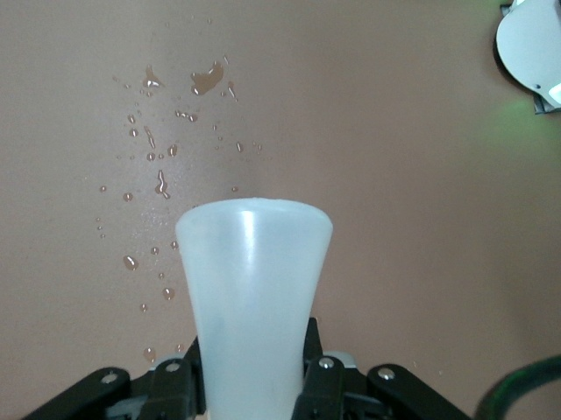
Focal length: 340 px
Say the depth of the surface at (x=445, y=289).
I'd estimate 41.6 cm.
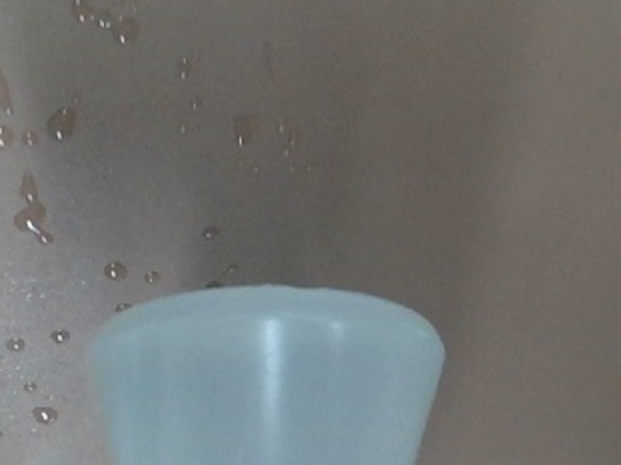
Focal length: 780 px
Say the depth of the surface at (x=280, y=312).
I'd estimate 12.5 cm.
